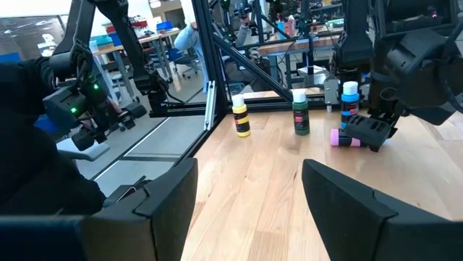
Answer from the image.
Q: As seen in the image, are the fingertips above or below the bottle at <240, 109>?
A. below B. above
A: A.
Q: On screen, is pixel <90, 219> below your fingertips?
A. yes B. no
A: A.
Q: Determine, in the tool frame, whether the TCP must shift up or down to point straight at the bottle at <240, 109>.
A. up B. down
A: B.
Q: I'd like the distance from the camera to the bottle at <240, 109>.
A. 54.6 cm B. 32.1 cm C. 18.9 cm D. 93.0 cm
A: A.
